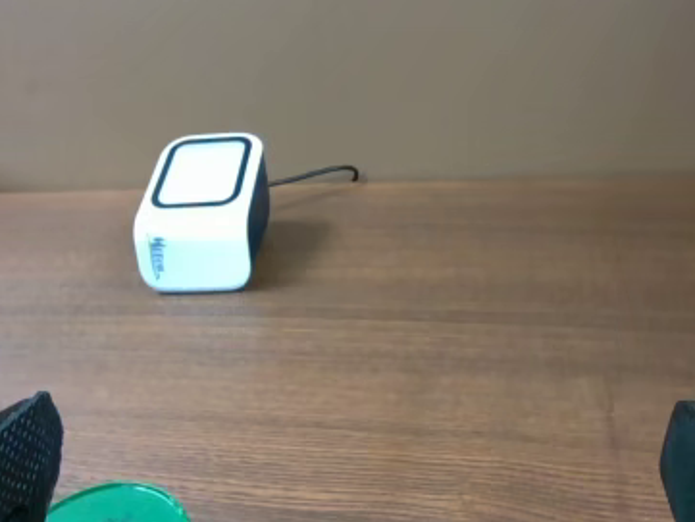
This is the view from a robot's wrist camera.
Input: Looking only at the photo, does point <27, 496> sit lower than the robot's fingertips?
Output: Yes.
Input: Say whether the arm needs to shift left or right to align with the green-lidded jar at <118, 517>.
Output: Going by the photo, left.
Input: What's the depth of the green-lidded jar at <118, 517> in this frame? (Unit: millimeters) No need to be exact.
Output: Looks like 209 millimetres.
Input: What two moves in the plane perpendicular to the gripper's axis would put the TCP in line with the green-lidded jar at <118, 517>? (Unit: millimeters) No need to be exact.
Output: You'd move 82 millimetres left and 112 millimetres down.
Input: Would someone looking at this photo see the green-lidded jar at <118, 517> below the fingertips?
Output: Yes.
